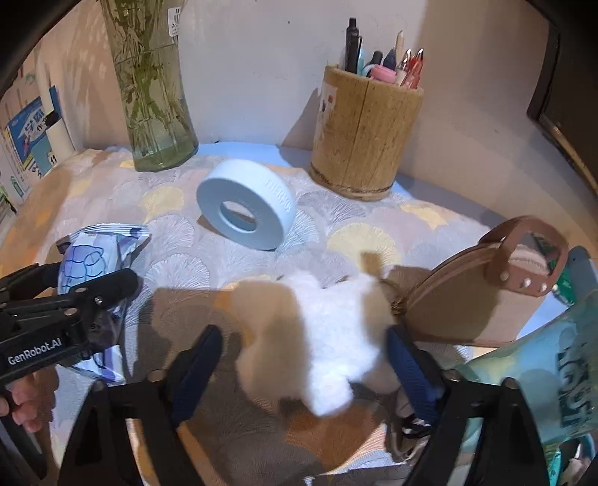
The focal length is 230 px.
Q: How far is the point at (311, 185) from where the picture was taken?
Options: 3.9 inches | 1.8 inches | 17.9 inches | 8.4 inches
A: 8.4 inches
Q: How far is the point at (341, 104) from where the picture was taken?
Options: 5.7 inches | 2.7 inches
A: 5.7 inches
Q: How far is the point at (129, 203) from where the picture was taken?
Options: 7.4 inches | 15.3 inches
A: 7.4 inches
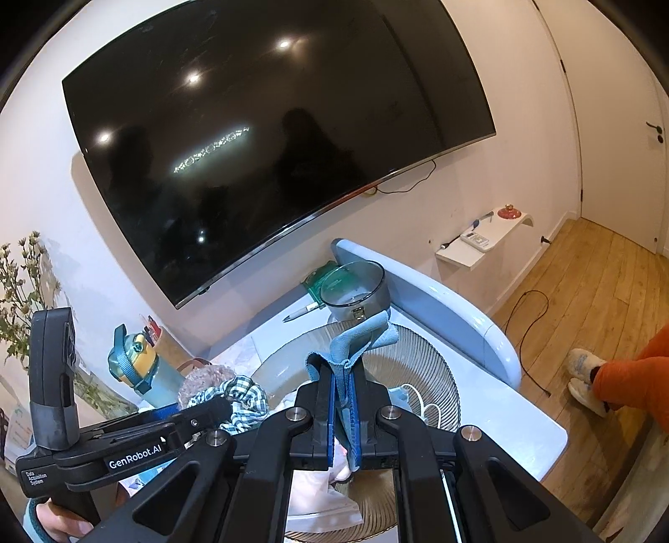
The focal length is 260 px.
Q: How far is the point at (460, 194) from where the picture was taken?
Options: 54.5 inches | 8.4 inches | 29.2 inches | 15.7 inches
A: 29.2 inches
Q: How far is the point at (521, 137) from where the picture was taken?
Options: 69.2 inches | 31.7 inches | 150.7 inches | 14.6 inches
A: 31.7 inches
Q: How far is the point at (272, 276) from where the picture was taken?
Options: 36.3 inches | 57.7 inches | 22.8 inches | 91.7 inches
A: 22.8 inches
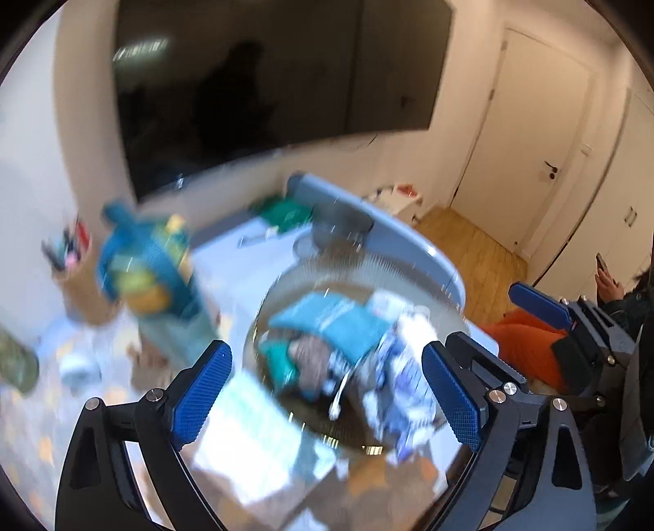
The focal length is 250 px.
Q: How far is the point at (314, 131) from where the picture was taken?
Options: 9.4 inches | 15.9 inches | 5.6 inches | 3.3 inches
A: 15.9 inches
Q: How far is the point at (144, 177) from where the picture was taken?
Options: 8.9 inches | 4.9 inches | 16.2 inches
A: 8.9 inches
Q: How far is the point at (366, 149) from where the picture was taken?
Options: 50.9 inches | 90.6 inches | 28.7 inches | 161.0 inches
A: 28.7 inches
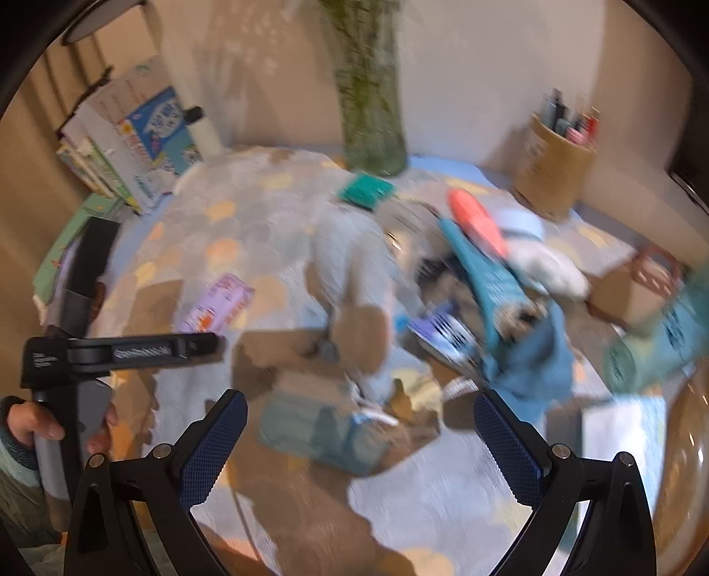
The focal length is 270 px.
Q: How far is the point at (211, 511) from where the picture was taken?
Options: 13.6 inches | 6.3 inches
A: 6.3 inches
Q: How far is the point at (387, 187) from where the picture was taken?
Options: 22.6 inches | 11.1 inches
A: 11.1 inches
Q: How far is the point at (224, 265) from where the picture was taken?
Options: 5.6 inches | 11.4 inches
A: 11.4 inches
